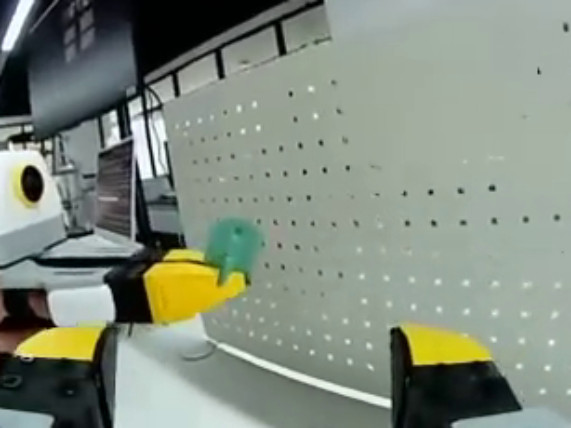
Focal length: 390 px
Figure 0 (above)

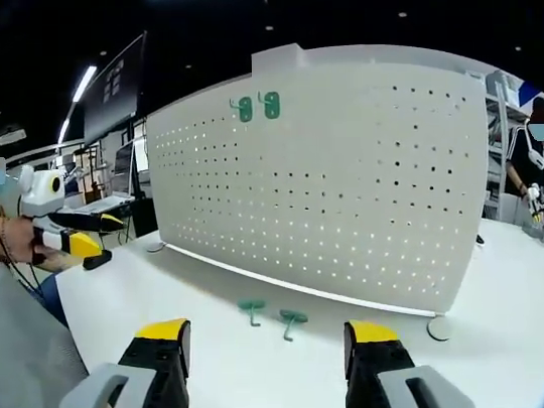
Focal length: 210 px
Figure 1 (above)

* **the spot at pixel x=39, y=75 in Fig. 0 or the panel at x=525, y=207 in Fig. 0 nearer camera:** the panel at x=525, y=207 in Fig. 0
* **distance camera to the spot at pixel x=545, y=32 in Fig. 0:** 0.21 m
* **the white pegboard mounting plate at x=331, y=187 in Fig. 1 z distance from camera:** 0.30 m
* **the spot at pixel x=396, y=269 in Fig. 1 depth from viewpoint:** 0.27 m
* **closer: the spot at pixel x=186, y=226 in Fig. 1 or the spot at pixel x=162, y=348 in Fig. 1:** the spot at pixel x=162, y=348 in Fig. 1
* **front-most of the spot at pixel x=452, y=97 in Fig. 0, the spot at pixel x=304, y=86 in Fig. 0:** the spot at pixel x=452, y=97 in Fig. 0
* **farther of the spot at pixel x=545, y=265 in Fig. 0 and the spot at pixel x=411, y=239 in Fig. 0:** the spot at pixel x=411, y=239 in Fig. 0
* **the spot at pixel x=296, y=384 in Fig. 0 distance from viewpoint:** 0.46 m
